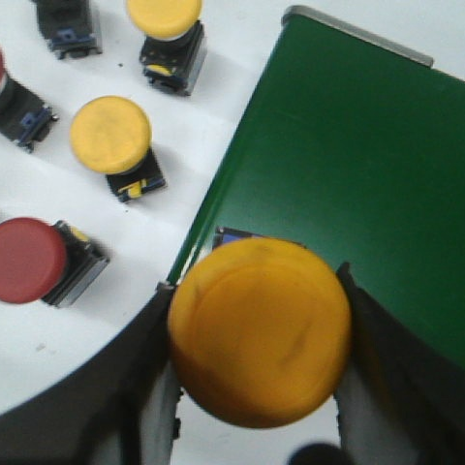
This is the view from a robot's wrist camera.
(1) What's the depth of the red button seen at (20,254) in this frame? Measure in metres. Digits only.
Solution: 0.213
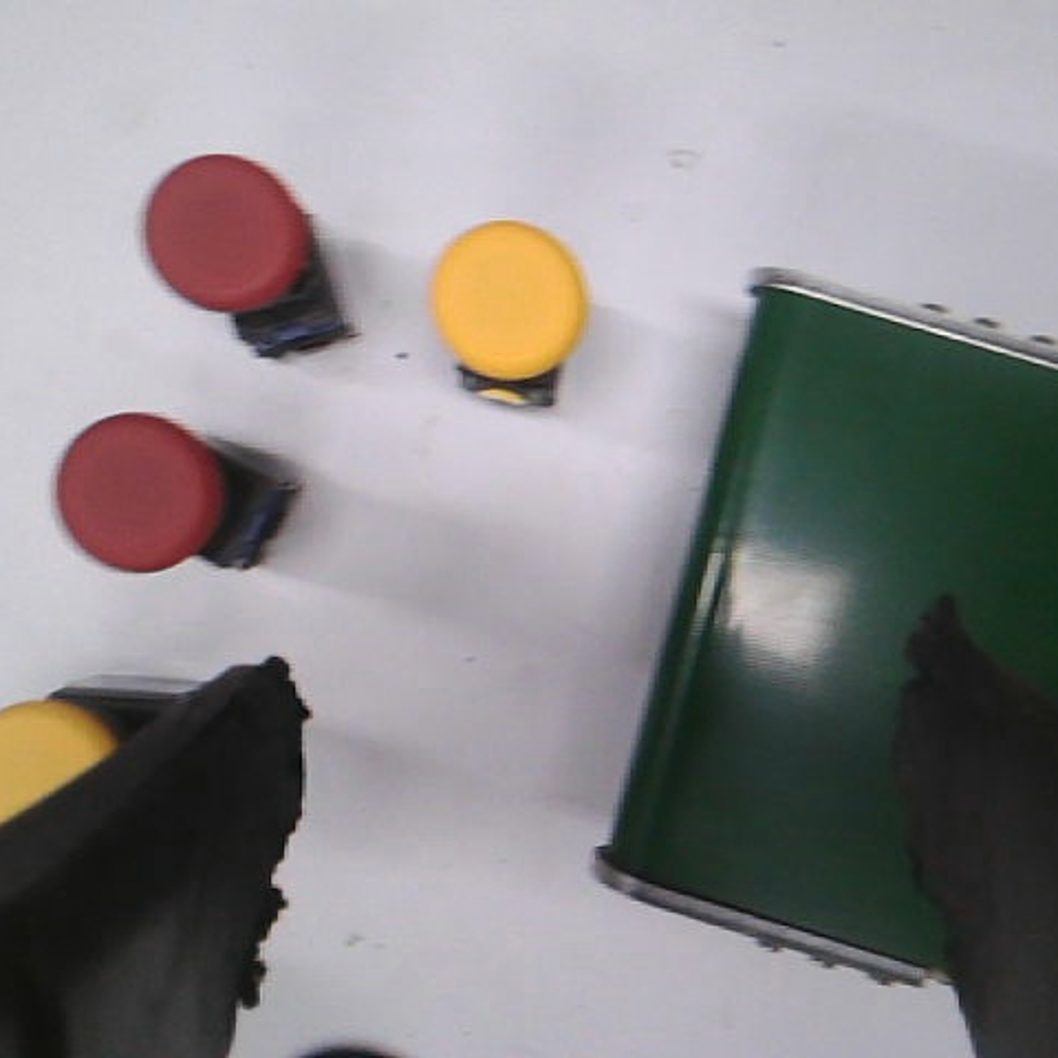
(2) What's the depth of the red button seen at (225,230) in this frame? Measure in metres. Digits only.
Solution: 0.259
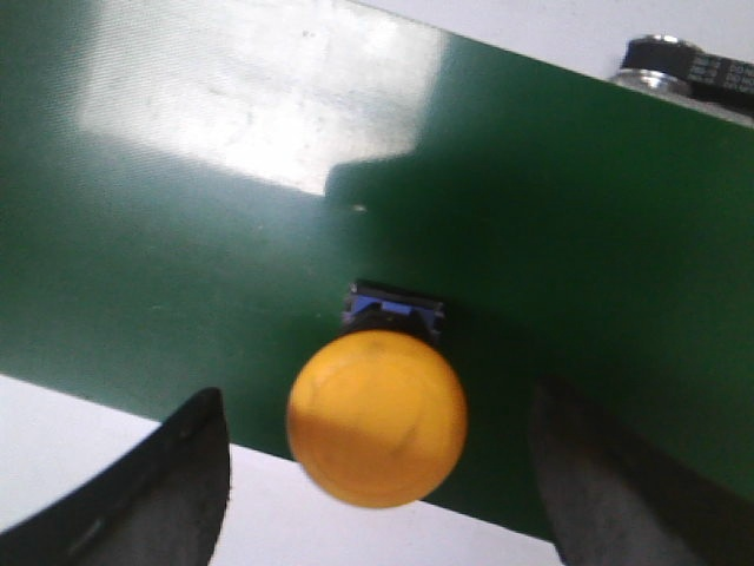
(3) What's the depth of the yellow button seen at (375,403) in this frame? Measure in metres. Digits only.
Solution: 0.117
